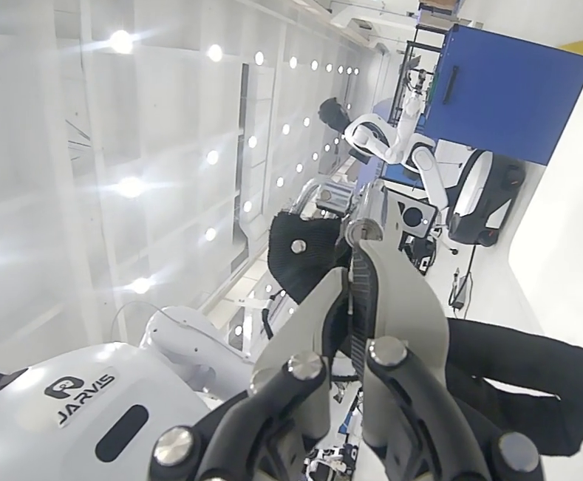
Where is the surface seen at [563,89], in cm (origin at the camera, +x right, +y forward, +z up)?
(84.1, 103.9, 47.6)

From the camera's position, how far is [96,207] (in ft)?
12.217

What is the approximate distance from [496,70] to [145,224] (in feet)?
13.089

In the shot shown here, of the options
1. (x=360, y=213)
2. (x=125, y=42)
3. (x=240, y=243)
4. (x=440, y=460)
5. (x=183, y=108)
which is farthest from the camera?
(x=240, y=243)

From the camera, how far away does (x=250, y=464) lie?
65 millimetres

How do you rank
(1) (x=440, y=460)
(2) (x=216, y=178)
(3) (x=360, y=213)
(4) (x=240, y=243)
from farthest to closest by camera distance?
(4) (x=240, y=243) → (2) (x=216, y=178) → (3) (x=360, y=213) → (1) (x=440, y=460)

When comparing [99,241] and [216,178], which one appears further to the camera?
[216,178]

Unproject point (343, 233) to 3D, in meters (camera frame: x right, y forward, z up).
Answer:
(0.025, 0.179, 0.004)

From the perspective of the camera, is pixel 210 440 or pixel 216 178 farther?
pixel 216 178

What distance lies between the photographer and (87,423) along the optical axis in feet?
1.137

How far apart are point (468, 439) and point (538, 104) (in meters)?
1.354

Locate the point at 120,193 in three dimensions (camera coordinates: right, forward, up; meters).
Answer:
(-1.848, 3.929, 0.505)

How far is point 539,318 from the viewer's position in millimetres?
469

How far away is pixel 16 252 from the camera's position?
3.105 meters

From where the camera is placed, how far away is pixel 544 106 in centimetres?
107.6

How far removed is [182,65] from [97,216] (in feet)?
6.547

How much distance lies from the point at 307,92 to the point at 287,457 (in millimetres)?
6871

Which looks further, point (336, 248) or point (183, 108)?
point (183, 108)

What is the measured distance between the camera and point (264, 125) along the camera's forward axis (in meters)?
5.789

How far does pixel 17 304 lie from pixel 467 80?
12.507 ft

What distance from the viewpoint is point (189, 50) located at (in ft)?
14.204

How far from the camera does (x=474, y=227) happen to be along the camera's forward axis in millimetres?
1970

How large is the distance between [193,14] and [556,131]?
4.424 metres
